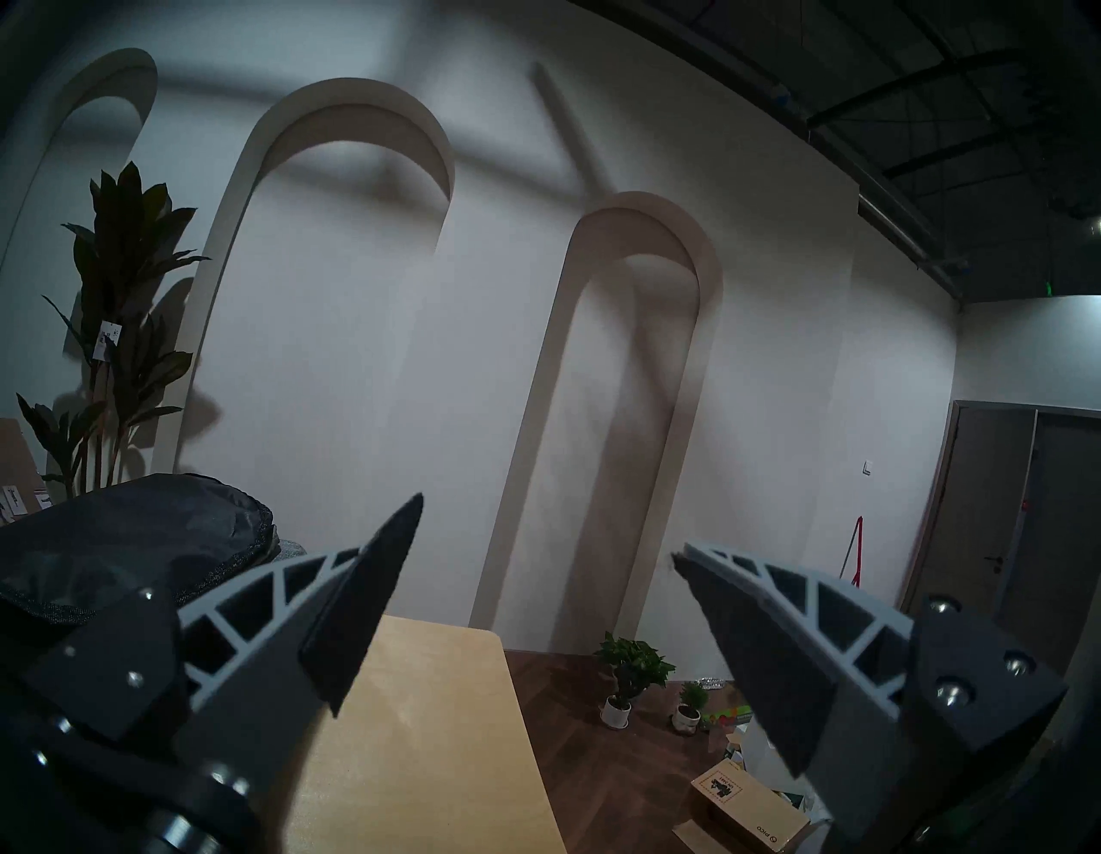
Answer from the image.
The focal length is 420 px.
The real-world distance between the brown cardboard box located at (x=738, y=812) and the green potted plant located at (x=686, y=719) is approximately 0.69 m.
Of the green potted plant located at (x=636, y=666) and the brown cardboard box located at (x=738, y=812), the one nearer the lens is the brown cardboard box.
